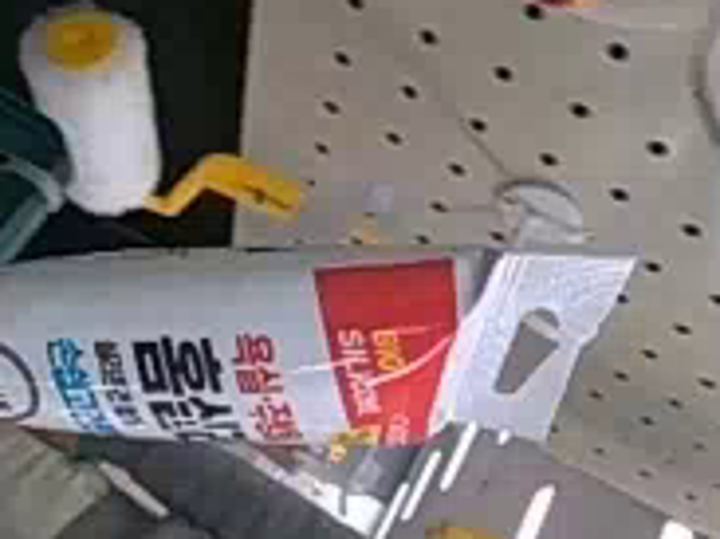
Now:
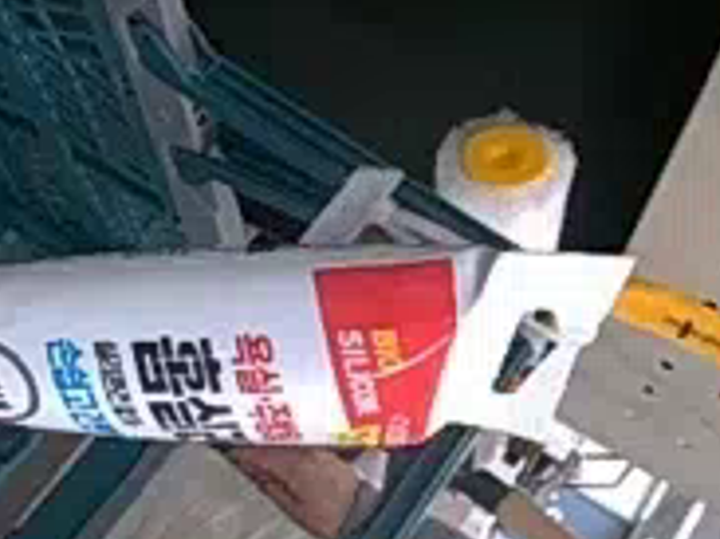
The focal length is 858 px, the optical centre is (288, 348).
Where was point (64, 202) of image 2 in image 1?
out of view
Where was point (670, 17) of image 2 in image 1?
out of view
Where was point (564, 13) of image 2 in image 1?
out of view
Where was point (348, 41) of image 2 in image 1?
out of view
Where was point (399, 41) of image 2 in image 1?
out of view
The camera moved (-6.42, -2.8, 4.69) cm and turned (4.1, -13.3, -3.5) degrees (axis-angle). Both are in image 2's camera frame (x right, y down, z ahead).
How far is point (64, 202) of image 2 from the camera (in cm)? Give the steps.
Same point in image 1: out of view, so can't triangulate
Depth: about 36.2 cm
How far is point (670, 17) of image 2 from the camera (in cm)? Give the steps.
Same point in image 1: out of view, so can't triangulate
Depth: about 26.8 cm
